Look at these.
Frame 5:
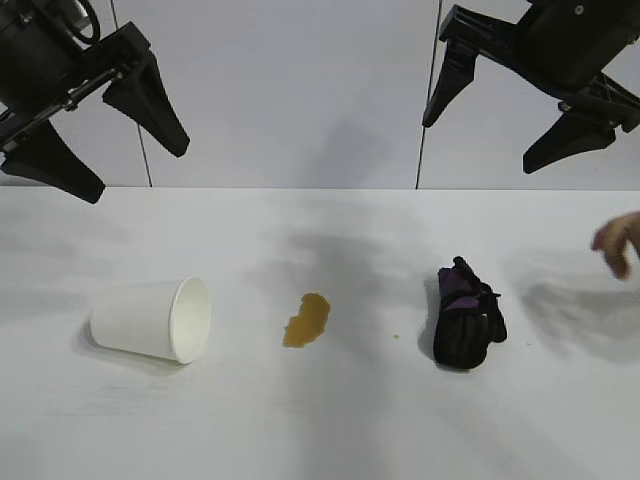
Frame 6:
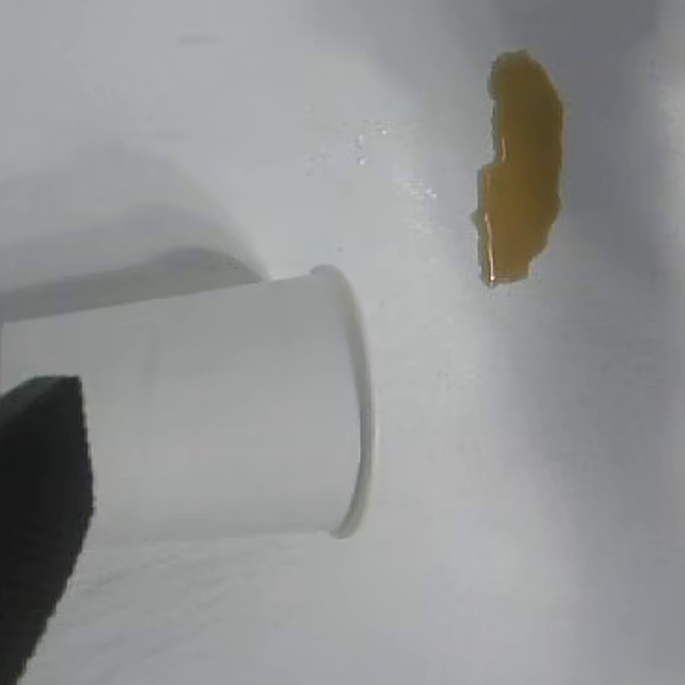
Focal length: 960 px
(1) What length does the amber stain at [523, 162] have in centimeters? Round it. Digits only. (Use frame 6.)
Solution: 7
